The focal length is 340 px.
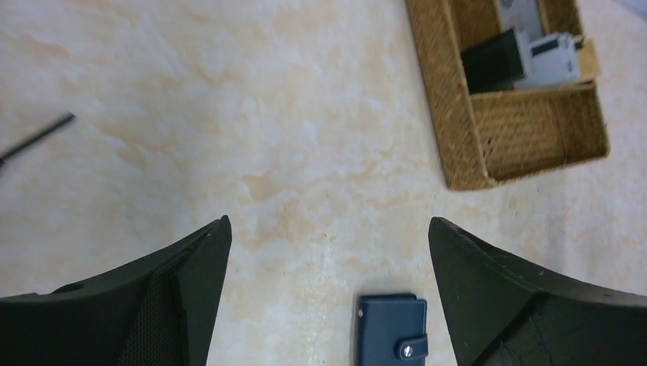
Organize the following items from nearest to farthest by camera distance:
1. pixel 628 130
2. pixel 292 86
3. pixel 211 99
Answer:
pixel 211 99, pixel 292 86, pixel 628 130

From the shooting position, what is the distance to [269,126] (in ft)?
1.10

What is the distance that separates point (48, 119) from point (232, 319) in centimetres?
22.4

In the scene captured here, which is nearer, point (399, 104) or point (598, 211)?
point (399, 104)

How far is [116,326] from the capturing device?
70 millimetres

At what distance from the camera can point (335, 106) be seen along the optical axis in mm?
365

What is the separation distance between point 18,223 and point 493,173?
498mm

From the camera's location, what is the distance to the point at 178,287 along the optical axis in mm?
97

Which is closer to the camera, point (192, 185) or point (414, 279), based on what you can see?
point (192, 185)

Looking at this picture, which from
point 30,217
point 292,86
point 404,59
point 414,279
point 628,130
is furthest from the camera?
point 628,130

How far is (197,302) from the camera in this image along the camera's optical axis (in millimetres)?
111

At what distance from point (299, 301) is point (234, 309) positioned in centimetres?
6.2

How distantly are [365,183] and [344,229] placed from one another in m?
0.06

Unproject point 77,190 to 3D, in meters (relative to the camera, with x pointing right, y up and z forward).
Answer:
(-0.197, -0.006, 0.268)

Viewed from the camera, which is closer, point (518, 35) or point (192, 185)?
point (192, 185)

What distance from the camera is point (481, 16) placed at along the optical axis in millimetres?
417

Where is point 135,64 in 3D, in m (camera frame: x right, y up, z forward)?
(-0.165, 0.104, 0.294)

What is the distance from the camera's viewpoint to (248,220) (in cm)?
31.7

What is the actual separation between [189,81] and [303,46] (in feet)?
0.41

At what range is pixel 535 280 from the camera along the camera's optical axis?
7.7 centimetres

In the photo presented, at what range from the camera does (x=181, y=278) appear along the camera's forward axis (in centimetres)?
9.9

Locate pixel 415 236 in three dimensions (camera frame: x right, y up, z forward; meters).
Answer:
(0.108, -0.062, 0.389)

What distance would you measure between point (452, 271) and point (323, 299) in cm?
24.1
